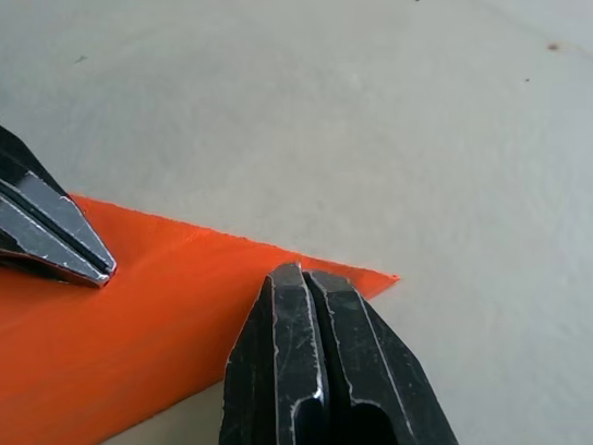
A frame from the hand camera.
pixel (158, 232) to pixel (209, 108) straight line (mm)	57
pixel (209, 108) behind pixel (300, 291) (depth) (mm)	72
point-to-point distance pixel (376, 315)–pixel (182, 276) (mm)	53
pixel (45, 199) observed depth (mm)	99
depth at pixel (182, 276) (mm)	105
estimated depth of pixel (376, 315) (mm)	74
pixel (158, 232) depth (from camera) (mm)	113
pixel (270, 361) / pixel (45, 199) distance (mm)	73
